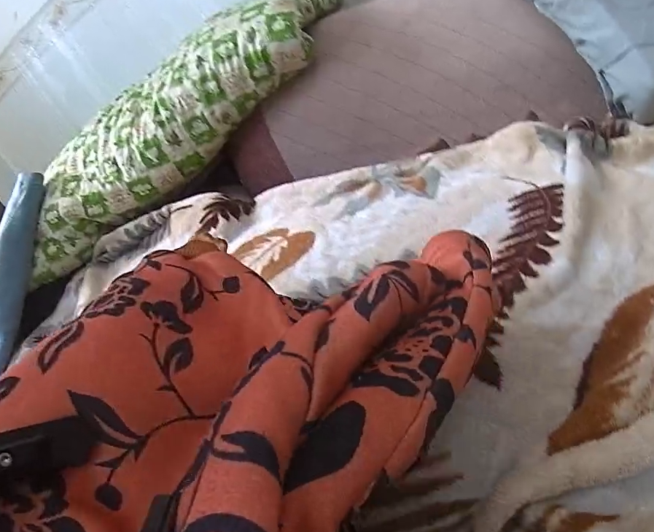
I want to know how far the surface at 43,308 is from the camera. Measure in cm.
About 61.9 centimetres from the camera.
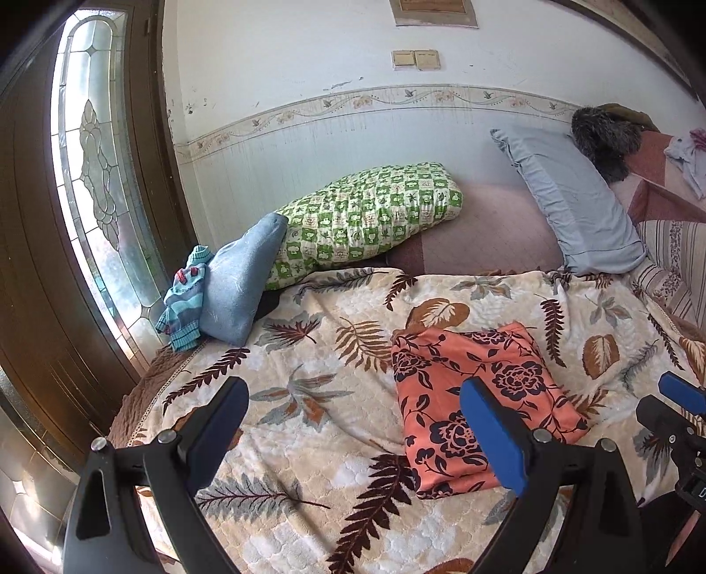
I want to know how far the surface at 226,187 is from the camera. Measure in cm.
About 104.1 centimetres from the camera.
